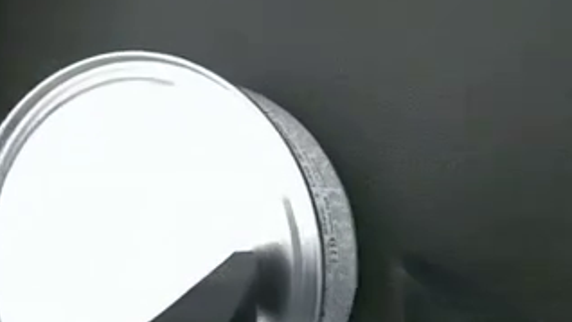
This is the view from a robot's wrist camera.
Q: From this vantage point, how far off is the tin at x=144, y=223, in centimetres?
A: approx. 12 centimetres
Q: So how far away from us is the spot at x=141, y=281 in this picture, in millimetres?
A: approx. 118 millimetres
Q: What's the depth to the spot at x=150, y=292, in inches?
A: approx. 5 inches
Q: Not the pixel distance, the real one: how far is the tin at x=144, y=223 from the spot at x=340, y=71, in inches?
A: approx. 2 inches
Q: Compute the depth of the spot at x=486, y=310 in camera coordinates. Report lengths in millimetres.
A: approx. 80 millimetres
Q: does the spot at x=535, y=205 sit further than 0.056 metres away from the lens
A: yes
